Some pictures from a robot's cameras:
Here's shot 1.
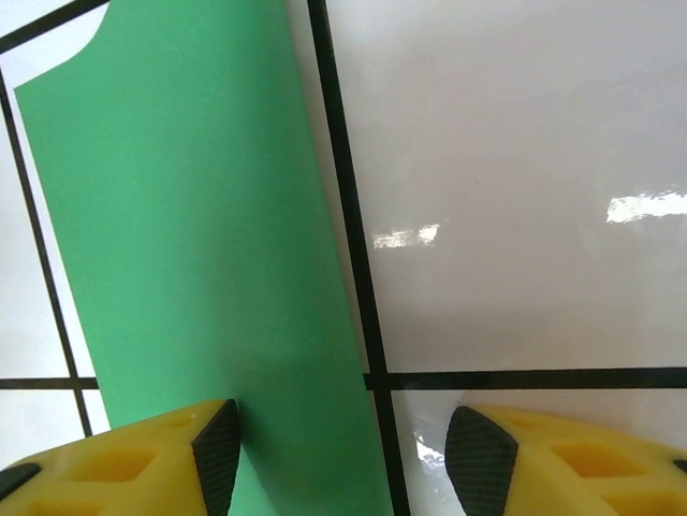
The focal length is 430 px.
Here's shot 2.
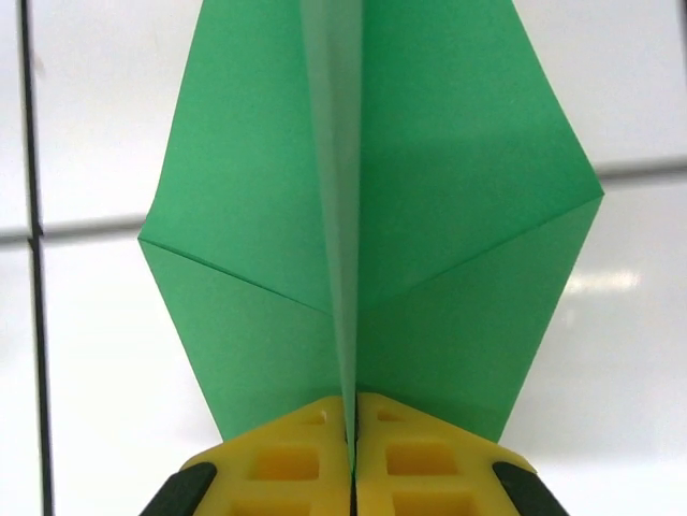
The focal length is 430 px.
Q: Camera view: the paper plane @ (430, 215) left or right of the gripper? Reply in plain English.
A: Right.
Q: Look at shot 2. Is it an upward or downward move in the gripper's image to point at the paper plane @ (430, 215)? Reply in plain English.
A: The gripper should go up.
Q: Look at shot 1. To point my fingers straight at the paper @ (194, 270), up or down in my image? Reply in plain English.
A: I'd say up.
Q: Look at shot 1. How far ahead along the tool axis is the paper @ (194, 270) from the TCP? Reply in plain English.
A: About 2.1 cm along the axis.
